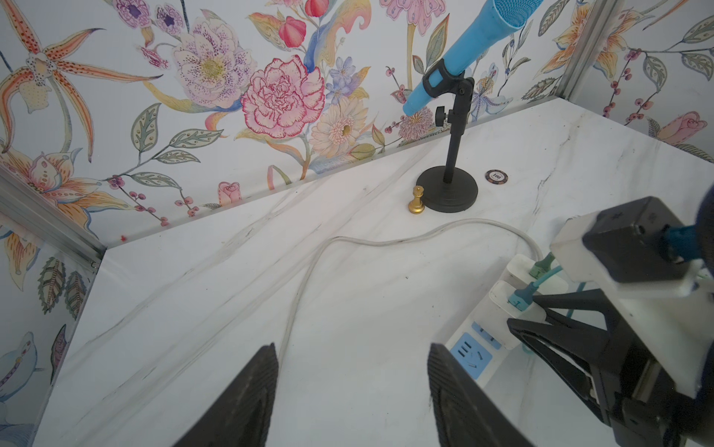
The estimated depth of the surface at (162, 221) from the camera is 0.514 m.
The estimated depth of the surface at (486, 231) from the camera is 0.414 m.
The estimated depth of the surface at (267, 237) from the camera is 0.451 m.
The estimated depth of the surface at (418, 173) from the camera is 0.523 m.
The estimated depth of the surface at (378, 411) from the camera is 0.276 m.
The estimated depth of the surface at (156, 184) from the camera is 0.468 m.
